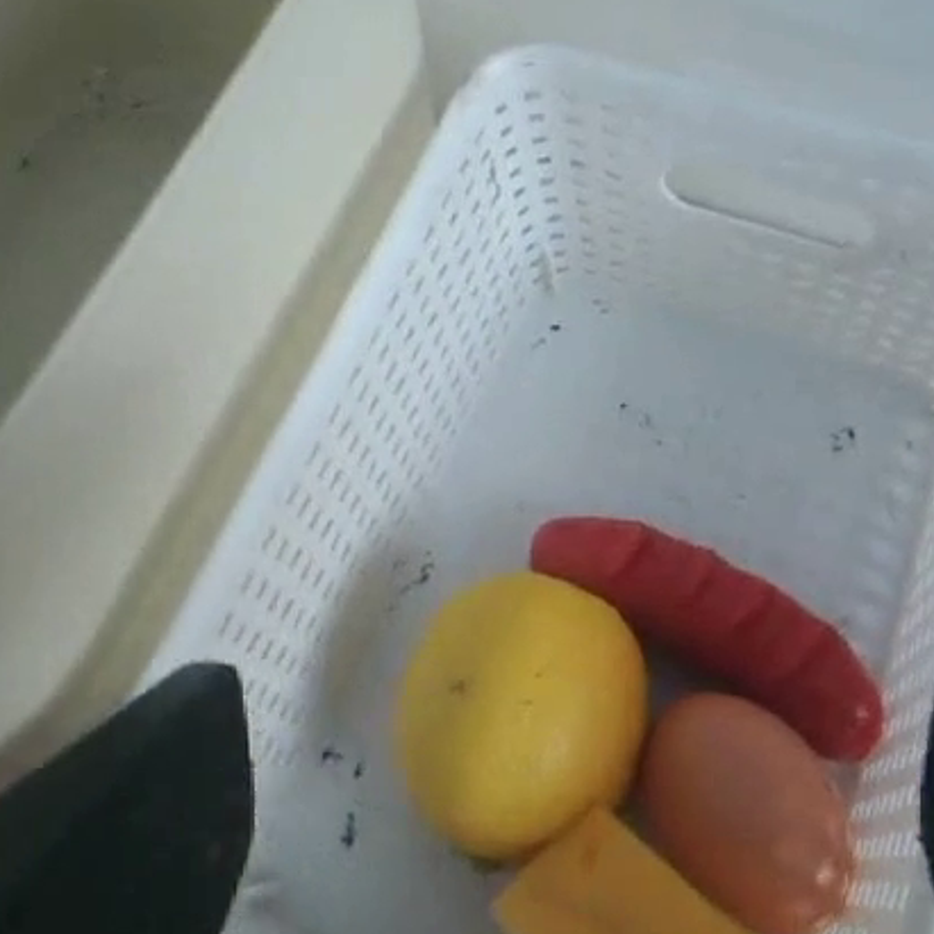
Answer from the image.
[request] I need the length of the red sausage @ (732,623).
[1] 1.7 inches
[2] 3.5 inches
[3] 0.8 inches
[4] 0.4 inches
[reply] [2]
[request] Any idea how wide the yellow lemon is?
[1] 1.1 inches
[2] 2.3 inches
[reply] [2]
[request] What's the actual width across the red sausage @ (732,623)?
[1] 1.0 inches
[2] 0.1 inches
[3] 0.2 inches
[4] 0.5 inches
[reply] [1]
